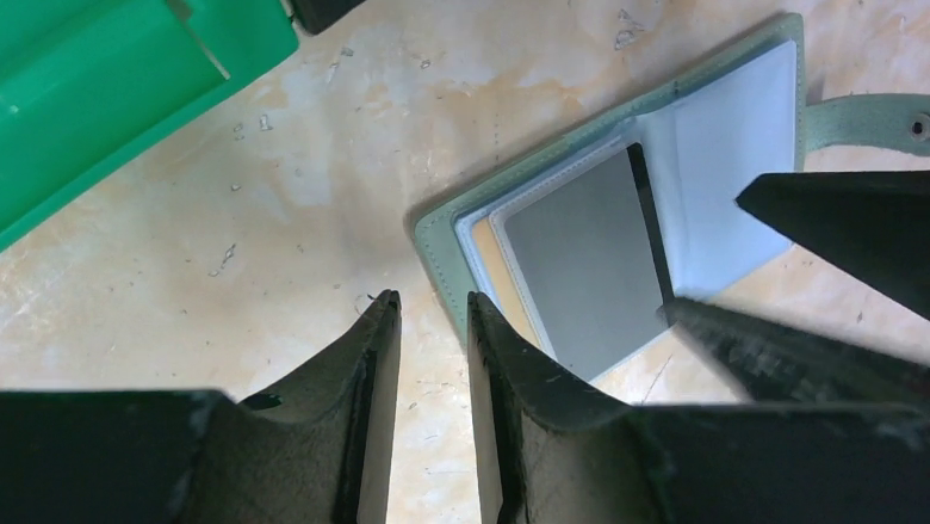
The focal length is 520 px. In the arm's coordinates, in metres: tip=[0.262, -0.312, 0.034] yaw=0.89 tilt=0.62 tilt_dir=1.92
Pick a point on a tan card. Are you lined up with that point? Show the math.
Tan card: at (495, 276)
Spot straight below the gripper: (409, 275)
Offset right in the picture ~ 0.028 m
Offset up in the picture ~ -0.002 m
Picture right, in the arm's axes = (cos(yaw), sin(yaw)) = (cos(0.89), sin(0.89)) = (0.629, 0.777)
Picture up, in the arm's axes = (-sin(yaw), cos(yaw)) = (-0.777, 0.629)
Move = offset right * picture right + offset up * picture up = 0.028 * (0.629, 0.777) + (-0.002) * (-0.777, 0.629) = (0.019, 0.020) m
Target = tip + move = (0.262, -0.312) + (0.019, 0.020) = (0.281, -0.292) m
Distance to move = sqrt(0.019**2 + 0.020**2) = 0.028 m
Lined up (within 0.02 m)? 0.028 >= 0.02, so no
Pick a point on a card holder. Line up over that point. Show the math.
Card holder: at (730, 145)
Spot straight below the gripper: (409, 275)
Offset right in the picture ~ 0.123 m
Offset up in the picture ~ 0.038 m
Picture right, in the arm's axes = (cos(yaw), sin(yaw)) = (cos(0.89), sin(0.89)) = (0.629, 0.777)
Picture up, in the arm's axes = (-sin(yaw), cos(yaw)) = (-0.777, 0.629)
Move = offset right * picture right + offset up * picture up = 0.123 * (0.629, 0.777) + 0.038 * (-0.777, 0.629) = (0.048, 0.119) m
Target = tip + move = (0.262, -0.312) + (0.048, 0.119) = (0.310, -0.193) m
Distance to move = sqrt(0.048**2 + 0.119**2) = 0.128 m
Lined up before moving (within 0.02 m)? 0.128 >= 0.02, so no
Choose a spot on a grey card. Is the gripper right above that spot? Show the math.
Grey card: at (580, 267)
Spot straight below the gripper: (409, 275)
Offset right in the picture ~ 0.061 m
Offset up in the picture ~ -0.002 m
Picture right, in the arm's axes = (cos(yaw), sin(yaw)) = (cos(0.89), sin(0.89)) = (0.629, 0.777)
Picture up, in the arm's axes = (-sin(yaw), cos(yaw)) = (-0.777, 0.629)
Move = offset right * picture right + offset up * picture up = 0.061 * (0.629, 0.777) + (-0.002) * (-0.777, 0.629) = (0.040, 0.046) m
Target = tip + move = (0.262, -0.312) + (0.040, 0.046) = (0.302, -0.266) m
Distance to move = sqrt(0.040**2 + 0.046**2) = 0.061 m
Lined up (within 0.02 m)? 0.061 >= 0.02, so no
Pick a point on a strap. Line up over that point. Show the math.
Strap: at (874, 125)
Spot straight below the gripper: (409, 275)
Offset right in the picture ~ 0.176 m
Offset up in the picture ~ 0.045 m
Picture right, in the arm's axes = (cos(yaw), sin(yaw)) = (cos(0.89), sin(0.89)) = (0.629, 0.777)
Picture up, in the arm's axes = (-sin(yaw), cos(yaw)) = (-0.777, 0.629)
Move = offset right * picture right + offset up * picture up = 0.176 * (0.629, 0.777) + 0.045 * (-0.777, 0.629) = (0.076, 0.165) m
Target = tip + move = (0.262, -0.312) + (0.076, 0.165) = (0.338, -0.147) m
Distance to move = sqrt(0.076**2 + 0.165**2) = 0.182 m
Lined up before moving (within 0.02 m)? 0.182 >= 0.02, so no
